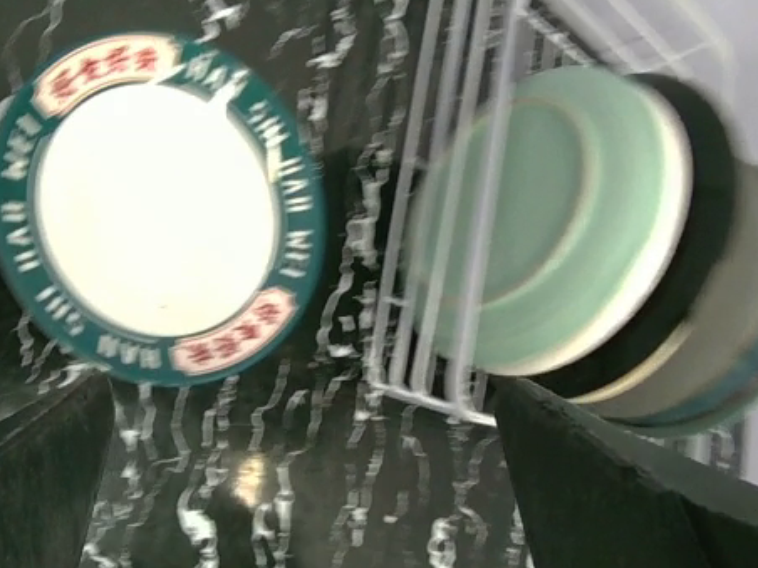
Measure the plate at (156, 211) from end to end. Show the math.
Physical size ≈ 19.4 cm
Opposite edges: (81, 45), (226, 373)
Apparent size = √((226 − 81)² + (373 − 45)²) = 359 px
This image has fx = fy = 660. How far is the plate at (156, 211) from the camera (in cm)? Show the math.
Depth = focal length × physical size / apparent size = 660 × 19.4 / 359 = 35.7 cm
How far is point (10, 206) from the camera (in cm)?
32.0
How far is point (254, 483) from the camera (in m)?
0.417
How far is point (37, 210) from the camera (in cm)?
33.5
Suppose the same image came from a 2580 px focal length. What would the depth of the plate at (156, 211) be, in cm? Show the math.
Depth = focal length × physical size / apparent size = 2580 × 19.4 / 359 = 139.4 cm
